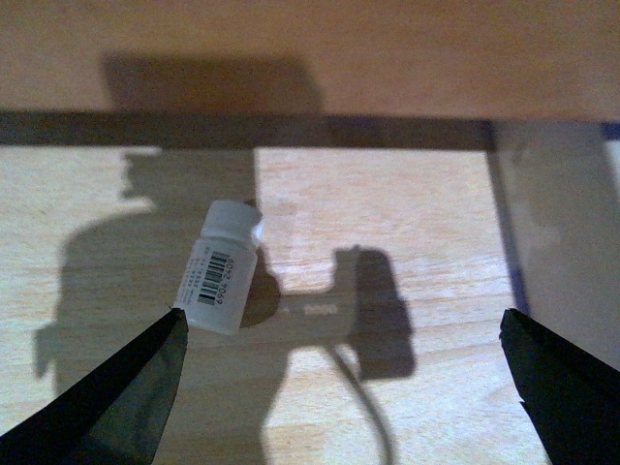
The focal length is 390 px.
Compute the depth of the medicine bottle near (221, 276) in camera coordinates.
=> Roughly 0.158 metres
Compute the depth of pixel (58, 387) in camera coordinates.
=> Roughly 0.168 metres
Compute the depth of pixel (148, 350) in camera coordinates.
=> Roughly 0.081 metres
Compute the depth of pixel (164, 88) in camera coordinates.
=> Roughly 0.081 metres
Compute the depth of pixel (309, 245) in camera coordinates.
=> Roughly 0.200 metres
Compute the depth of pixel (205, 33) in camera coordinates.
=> Roughly 0.068 metres
